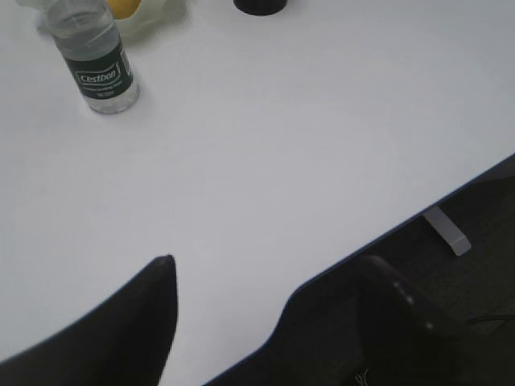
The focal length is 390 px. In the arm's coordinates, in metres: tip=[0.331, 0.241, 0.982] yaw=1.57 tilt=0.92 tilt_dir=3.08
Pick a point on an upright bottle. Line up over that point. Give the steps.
Upright bottle: pixel (95, 60)
Spot straight below the gripper: (237, 370)
Error right in the picture ≈ -0.143 m
Error up in the picture ≈ 0.252 m
Picture right, in the arm's axes = (cos(yaw), sin(yaw)) = (cos(1.57), sin(1.57)) = (0.001, 1.000)
Picture up, in the arm's axes = (-sin(yaw), cos(yaw)) = (-1.000, 0.001)
Move = error right · picture right + error up · picture up = -0.143 · (0.001, 1.000) + 0.252 · (-1.000, 0.001) = (-0.252, -0.143) m
New position = tip + move = (0.331, 0.241) + (-0.252, -0.143) = (0.079, 0.098) m
Length of the move = √((-0.252)² + (-0.143)²) = 0.290 m
Already lined up (within 0.02 m)? 0.290 ≥ 0.02, so no
